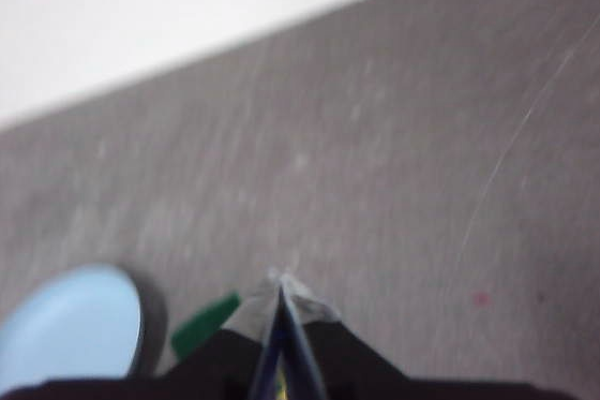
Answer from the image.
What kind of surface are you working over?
A scratched grey-brown surface, like a tabletop

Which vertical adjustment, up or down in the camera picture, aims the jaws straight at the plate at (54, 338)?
down

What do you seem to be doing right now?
Possibly gripping or reaching for a small green object

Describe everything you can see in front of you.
The view is blurry and shows a worn grey-brown surface with scratches and a small reddish spot, and a white area beyond its edge at the upper left. A pale blue round object, like a plate or lid, is partly visible at the lower left. Dark gripper parts are at the bottom centre, with something green and something whitish beside them.

